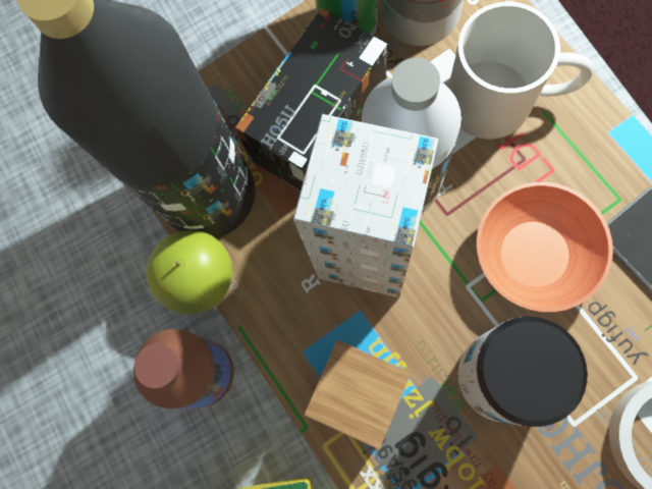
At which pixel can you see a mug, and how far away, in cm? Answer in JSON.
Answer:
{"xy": [507, 61], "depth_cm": 61.2}

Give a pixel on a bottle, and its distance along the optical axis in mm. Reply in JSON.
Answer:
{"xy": [141, 110], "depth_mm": 369}

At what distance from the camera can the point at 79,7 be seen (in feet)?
1.03

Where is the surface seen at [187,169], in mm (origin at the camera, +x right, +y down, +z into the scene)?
(-92, -50, 449)

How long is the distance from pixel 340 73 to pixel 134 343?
29.0cm

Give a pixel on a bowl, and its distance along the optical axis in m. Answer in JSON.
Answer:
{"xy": [544, 247], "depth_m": 0.579}

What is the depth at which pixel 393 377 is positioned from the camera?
1.663ft

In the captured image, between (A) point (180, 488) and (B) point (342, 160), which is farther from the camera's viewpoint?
(A) point (180, 488)

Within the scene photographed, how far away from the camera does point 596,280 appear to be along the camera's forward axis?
543 millimetres

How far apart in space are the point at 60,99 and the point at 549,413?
14.07 inches

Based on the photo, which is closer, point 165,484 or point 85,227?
point 165,484

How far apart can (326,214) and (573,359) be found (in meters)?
0.20

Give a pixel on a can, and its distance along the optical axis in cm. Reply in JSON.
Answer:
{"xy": [524, 373], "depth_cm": 45.4}

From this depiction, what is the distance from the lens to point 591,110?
0.61 m

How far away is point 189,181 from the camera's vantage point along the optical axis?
0.47m

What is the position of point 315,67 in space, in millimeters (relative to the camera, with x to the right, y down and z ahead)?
(-9, -144, 550)

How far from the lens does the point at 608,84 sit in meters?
0.61

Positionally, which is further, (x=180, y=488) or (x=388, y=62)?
(x=388, y=62)

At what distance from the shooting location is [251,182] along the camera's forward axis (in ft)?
1.94

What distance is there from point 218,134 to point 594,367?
1.171ft

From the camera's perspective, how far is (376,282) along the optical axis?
53.6cm
